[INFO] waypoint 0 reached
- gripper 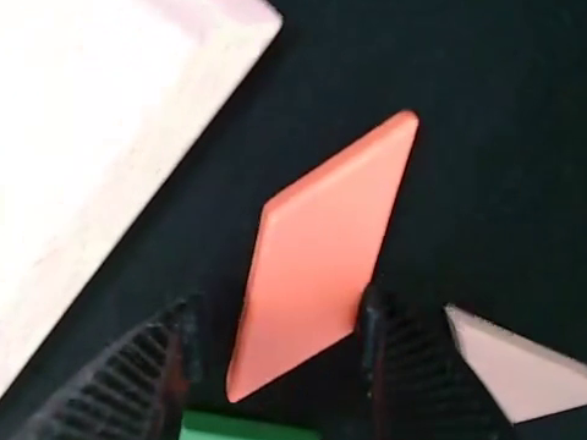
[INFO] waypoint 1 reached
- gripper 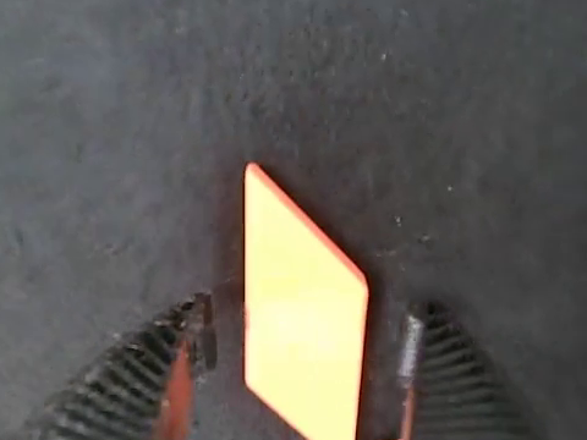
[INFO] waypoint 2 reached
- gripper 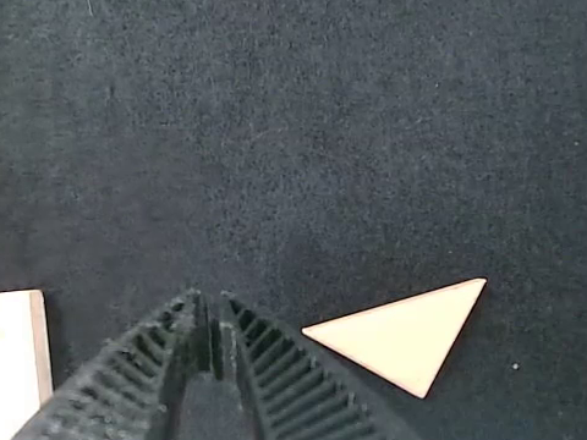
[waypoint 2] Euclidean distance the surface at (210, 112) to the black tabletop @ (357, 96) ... 0.044 meters
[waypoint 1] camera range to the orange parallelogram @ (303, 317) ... 0.124 meters
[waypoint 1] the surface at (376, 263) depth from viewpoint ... 0.122 meters
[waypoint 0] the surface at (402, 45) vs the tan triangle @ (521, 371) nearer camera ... the surface at (402, 45)
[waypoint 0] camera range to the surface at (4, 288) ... 0.121 meters
